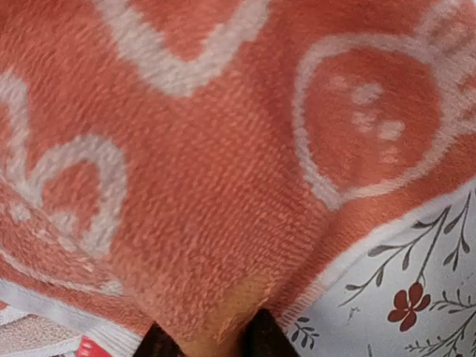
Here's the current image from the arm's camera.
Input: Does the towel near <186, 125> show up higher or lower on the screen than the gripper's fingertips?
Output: higher
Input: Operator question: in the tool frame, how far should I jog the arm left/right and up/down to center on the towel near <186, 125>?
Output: left 0.6 centimeters, up 6.3 centimeters
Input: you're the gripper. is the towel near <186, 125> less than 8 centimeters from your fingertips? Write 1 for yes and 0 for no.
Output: 1
